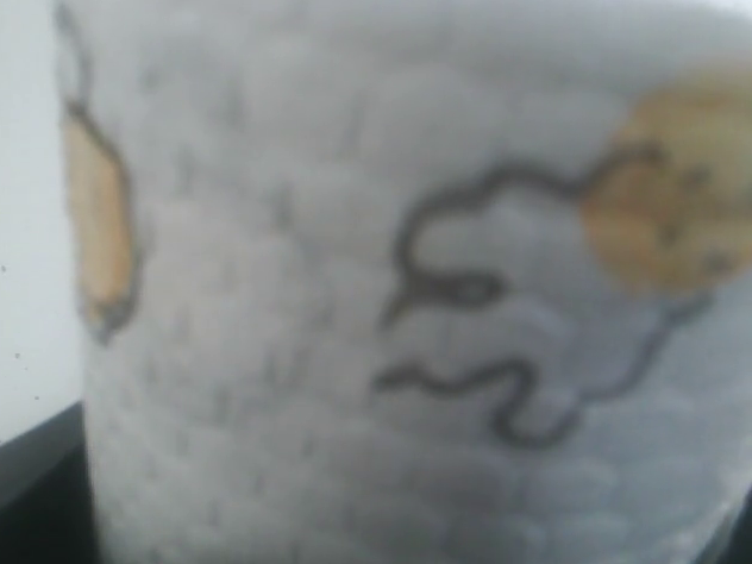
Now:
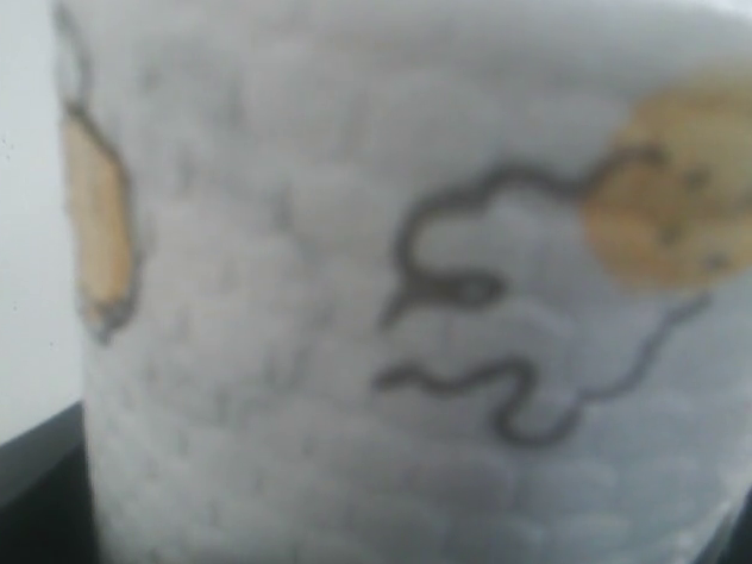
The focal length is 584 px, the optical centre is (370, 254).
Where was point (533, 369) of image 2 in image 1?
moved
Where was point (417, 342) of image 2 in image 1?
moved
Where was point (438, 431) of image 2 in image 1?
moved
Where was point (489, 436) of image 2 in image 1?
moved
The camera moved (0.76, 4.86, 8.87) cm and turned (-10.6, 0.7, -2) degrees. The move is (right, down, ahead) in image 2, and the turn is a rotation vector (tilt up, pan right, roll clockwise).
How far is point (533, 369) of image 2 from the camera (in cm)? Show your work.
In image 1: it moved, so can't triangulate
Estimated depth ≈ 5.4 cm
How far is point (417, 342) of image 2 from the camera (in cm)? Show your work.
In image 1: it moved, so can't triangulate
Estimated depth ≈ 5.4 cm
